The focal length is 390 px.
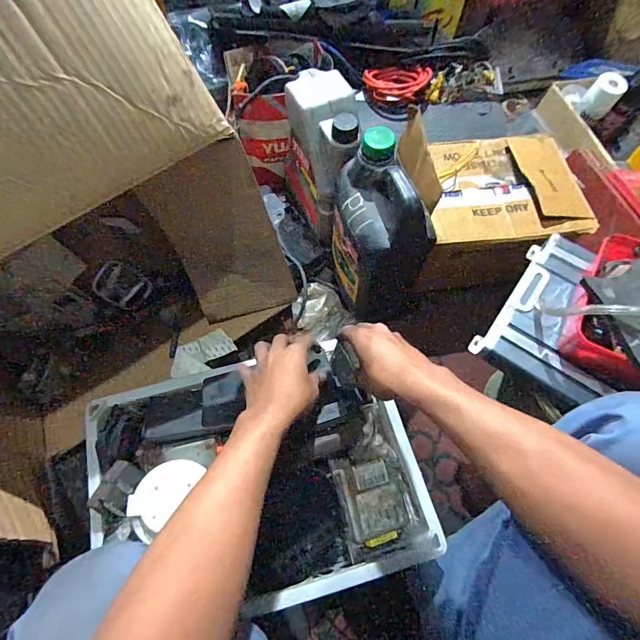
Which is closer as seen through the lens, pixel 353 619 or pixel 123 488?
pixel 123 488

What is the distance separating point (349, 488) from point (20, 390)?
533 millimetres

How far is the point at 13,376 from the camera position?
614mm

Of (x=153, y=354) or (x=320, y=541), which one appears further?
(x=153, y=354)

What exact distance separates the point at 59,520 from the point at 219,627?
547 millimetres

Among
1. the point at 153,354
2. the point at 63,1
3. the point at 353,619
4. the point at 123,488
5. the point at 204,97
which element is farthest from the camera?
the point at 153,354

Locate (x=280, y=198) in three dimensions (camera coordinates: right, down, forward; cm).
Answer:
(-8.2, -25.3, 82.1)

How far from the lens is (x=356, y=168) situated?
57.7 cm

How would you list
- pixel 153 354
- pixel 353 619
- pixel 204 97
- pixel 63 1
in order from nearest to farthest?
pixel 63 1 → pixel 204 97 → pixel 353 619 → pixel 153 354

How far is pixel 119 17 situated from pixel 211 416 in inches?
18.08

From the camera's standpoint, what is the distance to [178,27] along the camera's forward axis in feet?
2.75

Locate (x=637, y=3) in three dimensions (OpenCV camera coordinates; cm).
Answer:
(70.8, -70.6, 87.9)

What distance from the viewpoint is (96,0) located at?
1.157ft

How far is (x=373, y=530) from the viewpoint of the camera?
0.52m

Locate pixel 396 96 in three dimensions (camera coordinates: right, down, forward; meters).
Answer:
(0.161, -0.470, 0.830)

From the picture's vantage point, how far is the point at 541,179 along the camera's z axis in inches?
26.98

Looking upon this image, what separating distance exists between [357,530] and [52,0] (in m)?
0.64

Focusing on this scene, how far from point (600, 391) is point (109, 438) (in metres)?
0.65

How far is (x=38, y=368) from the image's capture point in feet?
2.12

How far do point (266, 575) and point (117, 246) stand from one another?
576mm

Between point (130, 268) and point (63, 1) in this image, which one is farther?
point (130, 268)

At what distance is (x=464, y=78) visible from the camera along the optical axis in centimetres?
82.3

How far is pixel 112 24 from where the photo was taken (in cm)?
36.2
